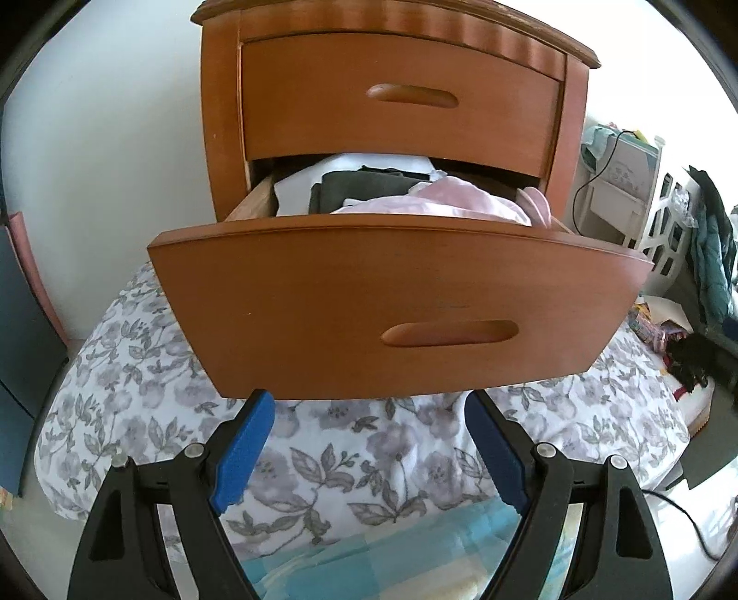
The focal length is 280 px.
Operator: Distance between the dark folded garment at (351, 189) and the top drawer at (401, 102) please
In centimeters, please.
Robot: approximately 12.8 centimeters
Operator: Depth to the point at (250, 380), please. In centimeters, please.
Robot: approximately 20.0 centimeters
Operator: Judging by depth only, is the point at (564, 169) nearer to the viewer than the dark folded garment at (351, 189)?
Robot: no
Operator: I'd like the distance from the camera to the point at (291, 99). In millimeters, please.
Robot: approximately 227 millimeters
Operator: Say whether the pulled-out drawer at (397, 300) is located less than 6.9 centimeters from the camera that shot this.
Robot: no
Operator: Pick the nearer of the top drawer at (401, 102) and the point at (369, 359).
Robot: the point at (369, 359)
